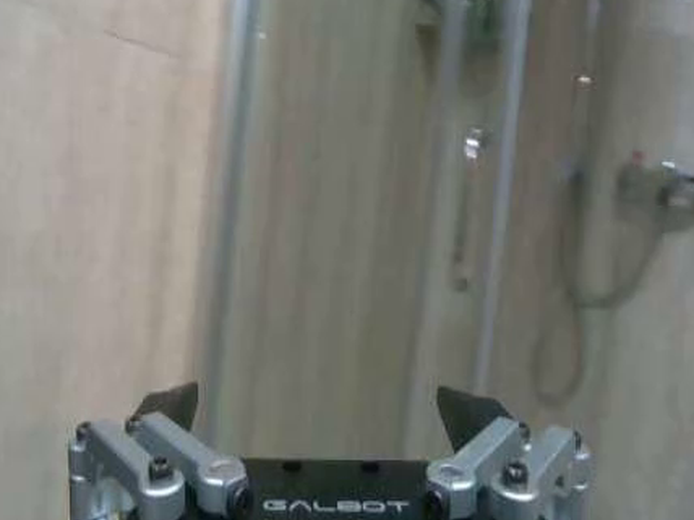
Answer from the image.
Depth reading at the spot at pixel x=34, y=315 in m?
0.664m

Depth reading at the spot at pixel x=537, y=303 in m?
1.446m

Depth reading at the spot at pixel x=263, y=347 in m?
0.839m

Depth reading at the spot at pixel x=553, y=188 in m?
1.435m

